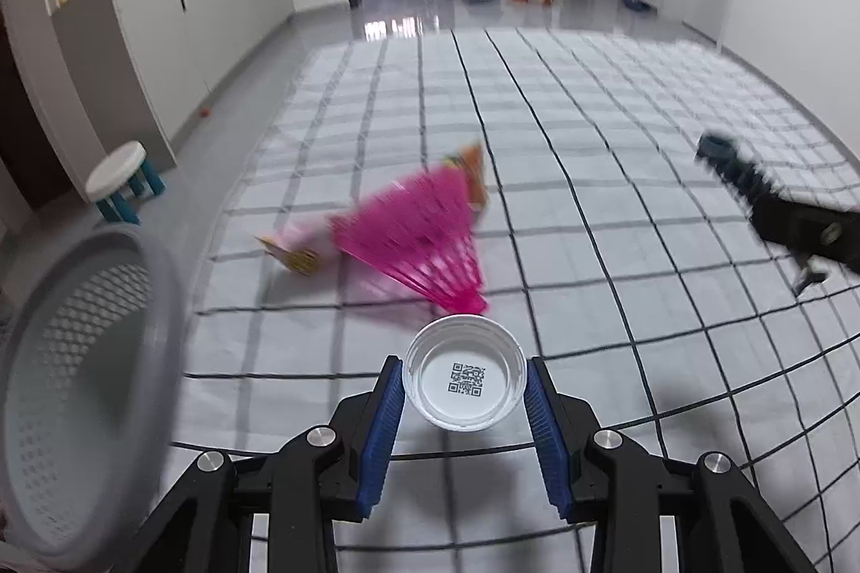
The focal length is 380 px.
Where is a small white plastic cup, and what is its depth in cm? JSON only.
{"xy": [462, 364], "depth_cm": 13.0}
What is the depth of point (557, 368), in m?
0.164
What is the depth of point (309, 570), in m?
0.041
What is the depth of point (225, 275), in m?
0.195
